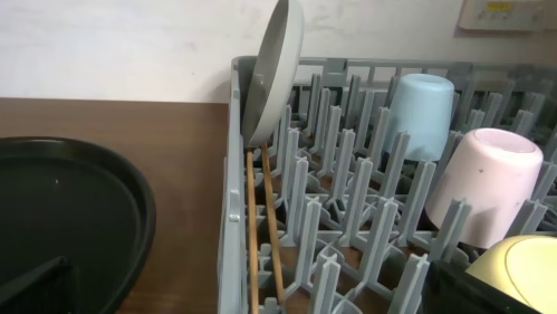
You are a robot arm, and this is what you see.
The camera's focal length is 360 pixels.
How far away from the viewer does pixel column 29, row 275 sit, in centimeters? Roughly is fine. roughly 8 cm
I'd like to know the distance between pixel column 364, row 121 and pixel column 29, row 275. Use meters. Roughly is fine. roughly 0.46 m
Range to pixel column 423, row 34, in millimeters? roughly 585 mm
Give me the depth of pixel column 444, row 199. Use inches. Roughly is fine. roughly 13 in
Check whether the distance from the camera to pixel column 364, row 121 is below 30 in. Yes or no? yes
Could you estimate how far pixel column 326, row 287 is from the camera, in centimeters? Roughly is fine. roughly 20 cm
